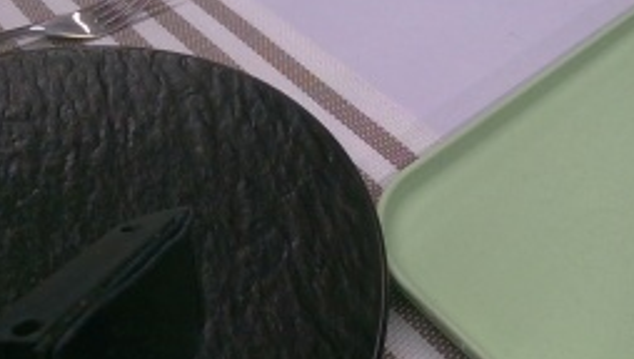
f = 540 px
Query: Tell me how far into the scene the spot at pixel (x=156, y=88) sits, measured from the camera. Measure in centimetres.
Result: approx. 22.4 cm
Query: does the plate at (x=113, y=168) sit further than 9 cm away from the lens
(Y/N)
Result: Y
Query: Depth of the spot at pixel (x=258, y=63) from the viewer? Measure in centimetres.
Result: approx. 26.2 cm
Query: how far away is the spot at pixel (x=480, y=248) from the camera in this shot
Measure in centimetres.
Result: approx. 19.2 cm
